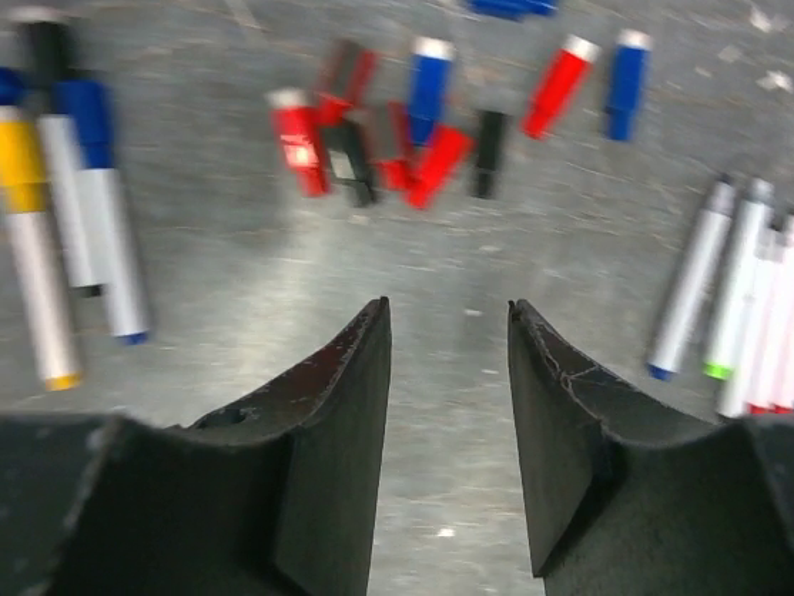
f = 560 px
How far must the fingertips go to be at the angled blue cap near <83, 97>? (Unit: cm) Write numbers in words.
seventeen centimetres
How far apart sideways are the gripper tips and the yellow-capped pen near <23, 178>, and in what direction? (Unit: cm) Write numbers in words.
left: seventeen centimetres
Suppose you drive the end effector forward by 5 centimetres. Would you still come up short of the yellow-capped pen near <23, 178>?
yes
